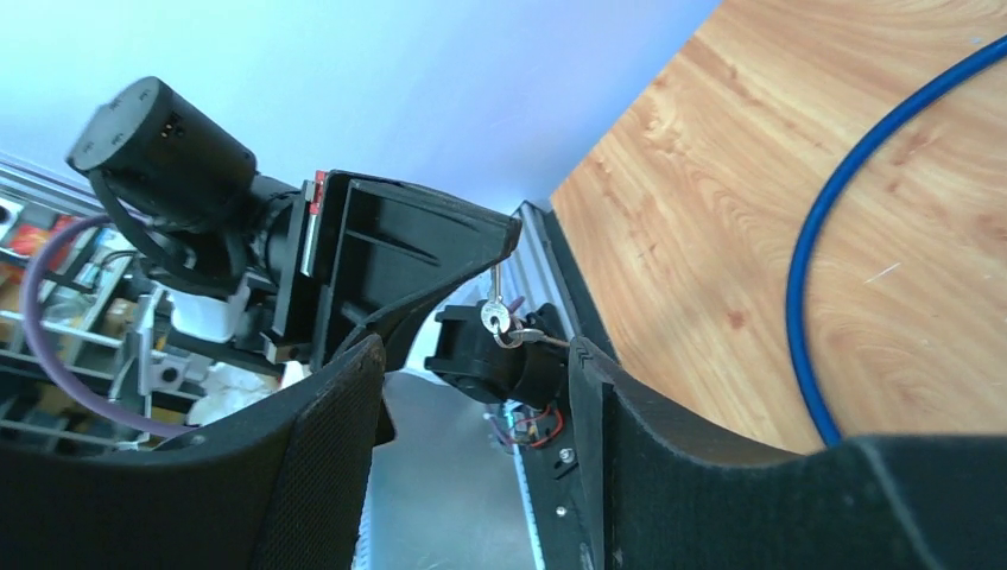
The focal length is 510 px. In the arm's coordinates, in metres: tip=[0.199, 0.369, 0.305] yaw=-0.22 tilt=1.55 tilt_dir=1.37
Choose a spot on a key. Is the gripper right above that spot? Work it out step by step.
Key: pixel (494, 314)
Going straight down, the gripper lands at: (869, 519)
Error right in the image: about -0.191 m
Error up in the image: about 0.192 m
Image right, in the arm's axes = (cos(yaw), sin(yaw)) = (cos(-0.22), sin(-0.22)) = (0.976, -0.218)
Image up, in the arm's axes = (-sin(yaw), cos(yaw)) = (0.218, 0.976)
Move = error right * image right + error up * image up = -0.191 * (0.976, -0.218) + 0.192 * (0.218, 0.976) = (-0.145, 0.229) m
New position = tip + move = (0.199, 0.369) + (-0.145, 0.229) = (0.054, 0.598) m
Distance to move = sqrt((-0.145)^2 + 0.229^2) = 0.271 m
Lined up (within 0.02 m)? 0.271 >= 0.02, so no
